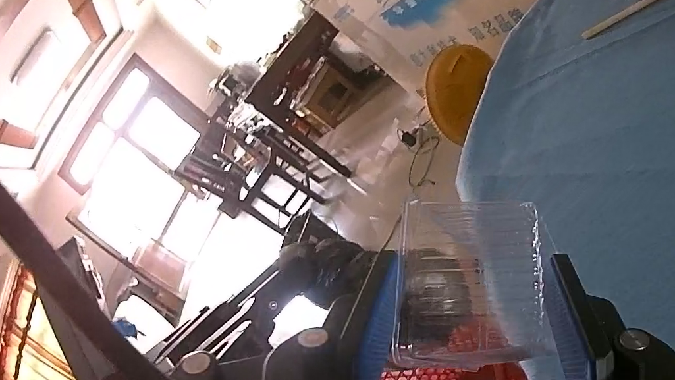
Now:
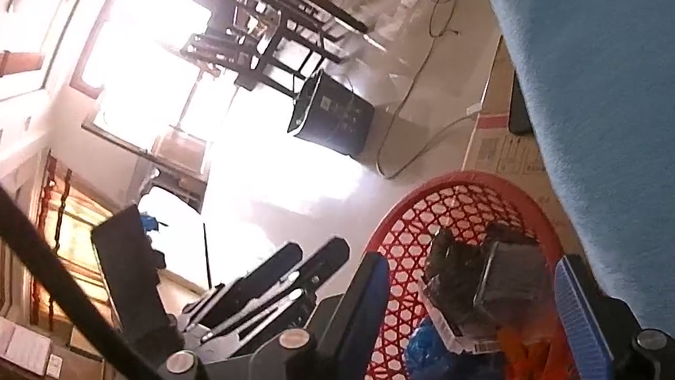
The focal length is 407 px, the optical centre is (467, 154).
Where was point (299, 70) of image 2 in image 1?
[284, 206]
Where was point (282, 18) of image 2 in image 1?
[271, 154]
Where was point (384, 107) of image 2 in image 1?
[366, 249]
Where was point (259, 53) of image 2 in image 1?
[249, 185]
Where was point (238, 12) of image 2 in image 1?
[227, 139]
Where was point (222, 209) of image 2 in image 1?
hidden
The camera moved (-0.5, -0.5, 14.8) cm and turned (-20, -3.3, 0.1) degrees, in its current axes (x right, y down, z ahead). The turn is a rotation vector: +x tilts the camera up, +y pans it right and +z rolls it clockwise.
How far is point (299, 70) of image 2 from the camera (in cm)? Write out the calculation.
Match in image 1: (284, 206)
Lens distortion: too large to triangulate
Depth by eye ~ 257.5 cm
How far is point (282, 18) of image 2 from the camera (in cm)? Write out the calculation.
Match in image 1: (271, 154)
Lens distortion: too large to triangulate
Depth by eye ~ 222.2 cm
